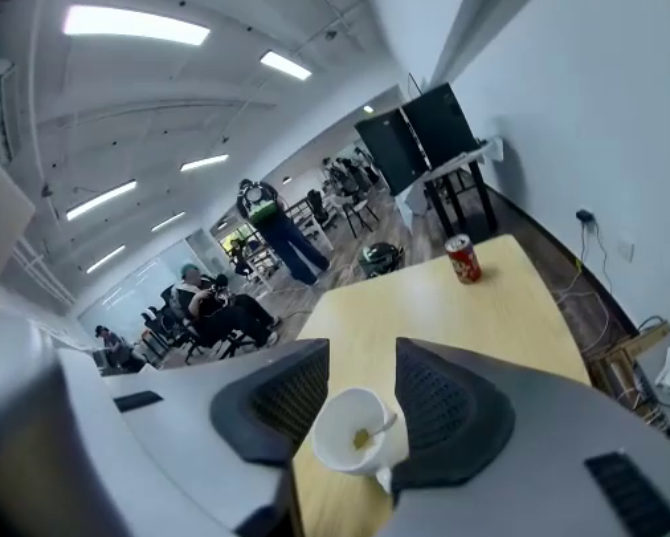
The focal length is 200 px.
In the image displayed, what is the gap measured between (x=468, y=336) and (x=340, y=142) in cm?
529.1

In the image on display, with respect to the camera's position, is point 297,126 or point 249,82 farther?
point 297,126

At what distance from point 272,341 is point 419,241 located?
1.943m

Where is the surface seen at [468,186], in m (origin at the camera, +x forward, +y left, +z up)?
(2.219, -1.816, 1.098)

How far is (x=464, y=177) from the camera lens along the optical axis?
254.5 cm

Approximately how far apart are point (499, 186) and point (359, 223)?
2759 mm

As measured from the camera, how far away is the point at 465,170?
2.647 metres

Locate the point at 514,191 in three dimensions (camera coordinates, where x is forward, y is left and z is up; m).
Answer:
(1.221, -1.528, 0.621)

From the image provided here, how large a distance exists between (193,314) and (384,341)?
6.841 ft

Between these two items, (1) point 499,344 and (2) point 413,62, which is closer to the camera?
(1) point 499,344

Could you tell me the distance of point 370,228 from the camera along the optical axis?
3229 mm

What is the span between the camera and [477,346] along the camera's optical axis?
0.843 ft

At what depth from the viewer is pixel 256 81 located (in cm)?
268.8

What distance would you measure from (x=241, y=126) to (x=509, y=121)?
5553mm

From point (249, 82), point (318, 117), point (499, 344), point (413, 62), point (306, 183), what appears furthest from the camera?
point (306, 183)

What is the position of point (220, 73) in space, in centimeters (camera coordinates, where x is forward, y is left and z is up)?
(205.6, 191.5, 286.3)

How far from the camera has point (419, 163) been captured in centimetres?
112.2

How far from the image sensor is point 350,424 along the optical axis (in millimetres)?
246

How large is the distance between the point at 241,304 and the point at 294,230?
43.12 inches

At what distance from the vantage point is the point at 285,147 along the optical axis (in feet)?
14.431

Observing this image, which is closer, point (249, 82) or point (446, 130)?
point (446, 130)

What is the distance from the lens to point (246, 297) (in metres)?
2.284

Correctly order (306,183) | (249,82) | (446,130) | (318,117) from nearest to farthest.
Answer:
1. (446,130)
2. (249,82)
3. (318,117)
4. (306,183)
